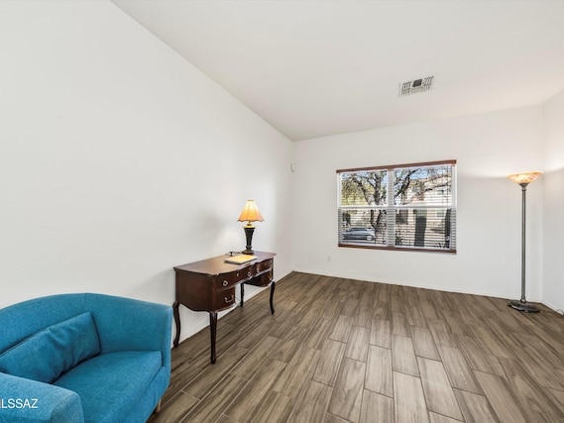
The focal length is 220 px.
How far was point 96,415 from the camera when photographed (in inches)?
33.2

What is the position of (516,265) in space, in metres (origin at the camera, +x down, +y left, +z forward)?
(0.77, -3.30, 3.40)

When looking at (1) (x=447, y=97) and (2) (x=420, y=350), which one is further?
(1) (x=447, y=97)

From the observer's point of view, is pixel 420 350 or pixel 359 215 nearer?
pixel 420 350

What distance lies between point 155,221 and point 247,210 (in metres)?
1.03

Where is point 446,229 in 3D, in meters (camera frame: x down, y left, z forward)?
(0.29, -2.59, 3.74)

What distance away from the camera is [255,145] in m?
3.37

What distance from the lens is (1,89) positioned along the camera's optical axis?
1072 mm

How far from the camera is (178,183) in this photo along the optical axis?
2.09 m

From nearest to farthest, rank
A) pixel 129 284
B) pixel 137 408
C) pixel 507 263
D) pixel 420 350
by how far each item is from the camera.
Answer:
pixel 137 408 → pixel 129 284 → pixel 420 350 → pixel 507 263

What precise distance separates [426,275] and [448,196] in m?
1.32

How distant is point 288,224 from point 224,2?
3.45m

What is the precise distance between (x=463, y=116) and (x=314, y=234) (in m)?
3.01

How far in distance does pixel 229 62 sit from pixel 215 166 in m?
1.07

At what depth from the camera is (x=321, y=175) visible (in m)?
4.51

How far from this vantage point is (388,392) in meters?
1.63

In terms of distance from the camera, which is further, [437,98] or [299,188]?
[299,188]

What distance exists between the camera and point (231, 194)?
9.29 ft

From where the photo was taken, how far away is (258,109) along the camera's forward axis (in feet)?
10.7

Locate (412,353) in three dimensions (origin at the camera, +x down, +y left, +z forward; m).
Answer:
(1.27, -1.16, 2.09)

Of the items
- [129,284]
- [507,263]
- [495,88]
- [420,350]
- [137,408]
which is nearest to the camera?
[137,408]

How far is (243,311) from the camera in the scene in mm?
2819

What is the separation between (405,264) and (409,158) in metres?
1.77
